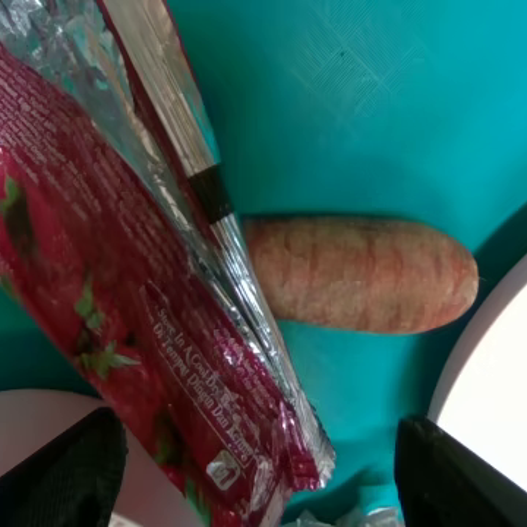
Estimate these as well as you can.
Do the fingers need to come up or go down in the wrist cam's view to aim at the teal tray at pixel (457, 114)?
up
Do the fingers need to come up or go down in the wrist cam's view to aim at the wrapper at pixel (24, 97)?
up
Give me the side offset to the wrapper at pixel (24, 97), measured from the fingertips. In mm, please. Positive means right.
-39
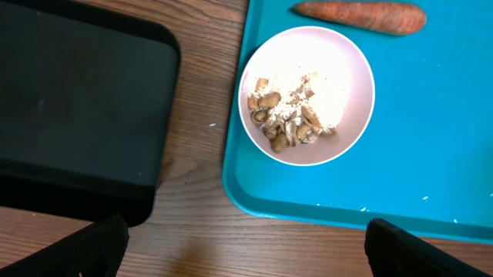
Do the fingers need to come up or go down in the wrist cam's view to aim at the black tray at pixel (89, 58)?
up
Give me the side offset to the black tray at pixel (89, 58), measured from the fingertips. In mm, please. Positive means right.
-150
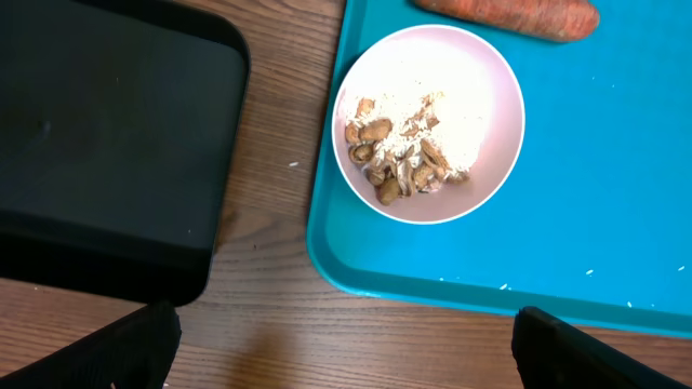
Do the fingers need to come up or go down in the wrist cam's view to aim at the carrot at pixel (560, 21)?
up
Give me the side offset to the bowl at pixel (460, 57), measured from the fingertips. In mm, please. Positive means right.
+71
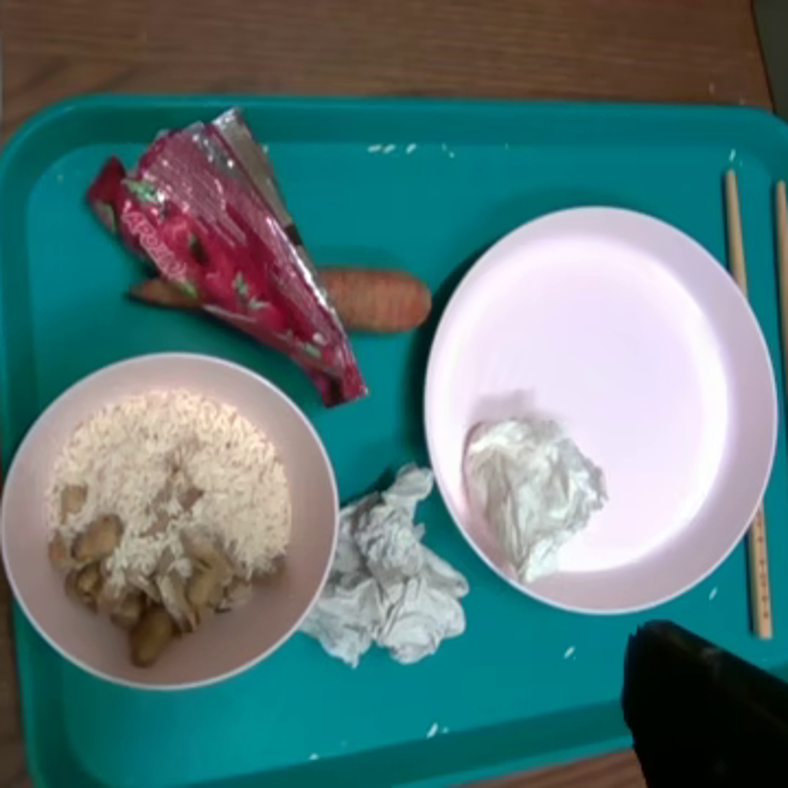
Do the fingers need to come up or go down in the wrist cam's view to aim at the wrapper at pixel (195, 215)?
up
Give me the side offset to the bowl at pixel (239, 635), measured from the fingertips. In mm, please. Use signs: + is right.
-18
